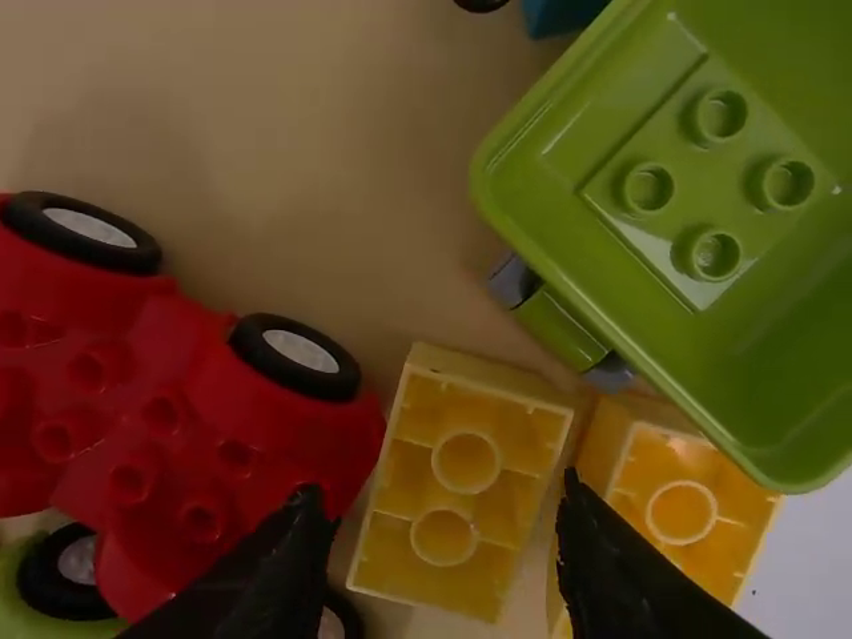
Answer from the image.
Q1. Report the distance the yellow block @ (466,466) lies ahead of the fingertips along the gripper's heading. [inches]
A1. About 0.2in.

